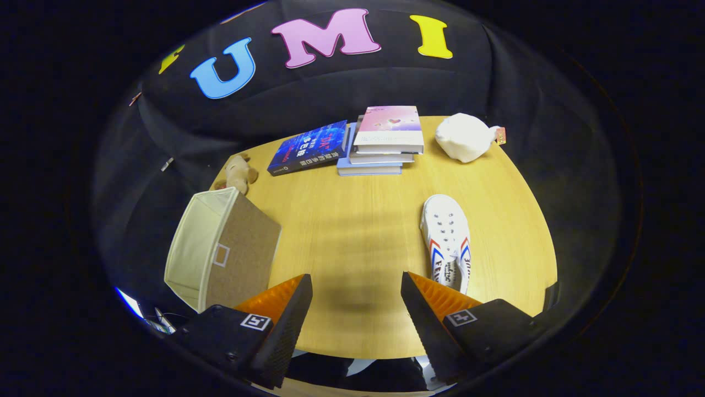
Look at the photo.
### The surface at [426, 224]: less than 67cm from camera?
Yes

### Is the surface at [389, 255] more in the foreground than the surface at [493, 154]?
Yes

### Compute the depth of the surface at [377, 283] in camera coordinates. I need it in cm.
About 29.0cm

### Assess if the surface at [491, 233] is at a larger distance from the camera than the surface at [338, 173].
No

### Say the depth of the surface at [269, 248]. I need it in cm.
About 35.8cm

